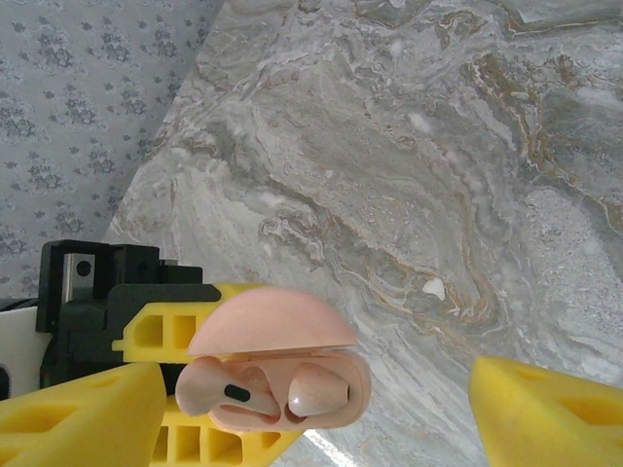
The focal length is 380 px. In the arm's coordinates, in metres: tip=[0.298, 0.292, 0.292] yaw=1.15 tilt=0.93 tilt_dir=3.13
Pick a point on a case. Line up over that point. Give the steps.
Case: pixel (360, 389)
Going straight down, the gripper lands at: (330, 378)
Error right in the picture ≈ 0.005 m
Error up in the picture ≈ -0.003 m
Picture right, in the arm's axes = (cos(yaw), sin(yaw)) = (cos(1.15), sin(1.15)) = (0.408, 0.913)
Picture up, in the arm's axes = (-sin(yaw), cos(yaw)) = (-0.913, 0.408)
Move = error right × picture right + error up × picture up = 0.005 × (0.408, 0.913) + (-0.003) × (-0.913, 0.408) = (0.005, 0.003) m
Goal = tip + move = (0.298, 0.292) + (0.005, 0.003) = (0.303, 0.295) m
Distance to move = √(0.005² + 0.003²) = 0.006 m
Lined up to begin with (within 0.02 m)? 0.006 < 0.02, so yes
